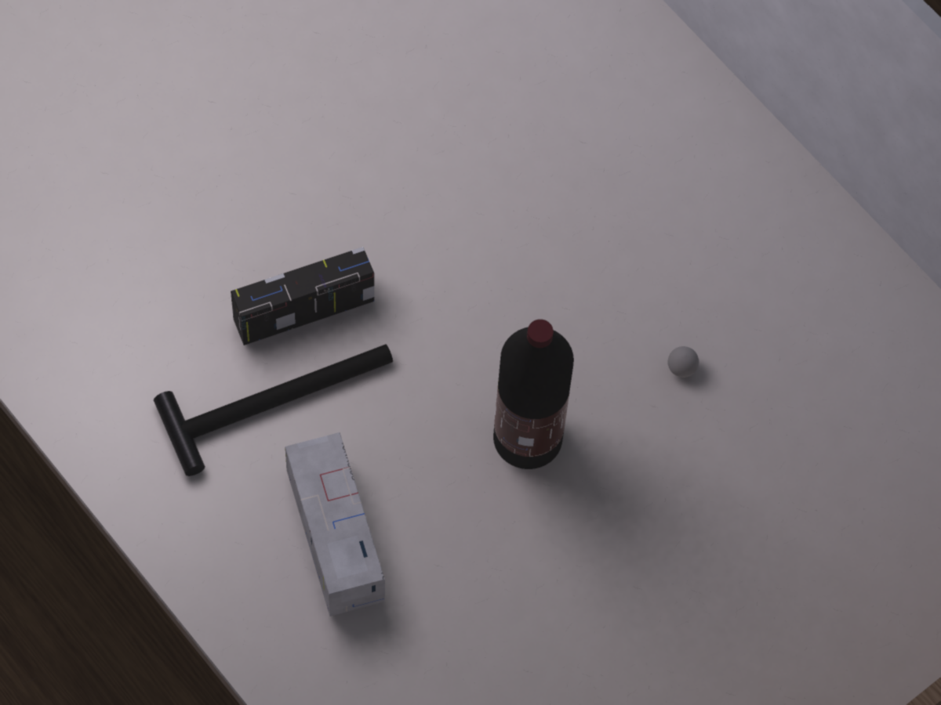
camera range to the box seen at (335, 524): 3.59 m
d(the hammer seen at (256, 403), the bottle seen at (532, 395)): 0.40 m
depth at the spot at pixel (299, 455): 3.63 m
less depth (the spot at pixel (102, 625) vs the hammer seen at (256, 403)): the hammer seen at (256, 403)
Distance (the box seen at (335, 524), the spot at pixel (102, 625)): 1.02 m
the bottle seen at (532, 395) distance to camera: 3.51 m
3D distance between the spot at pixel (299, 455) and the spot at pixel (538, 377): 0.34 m
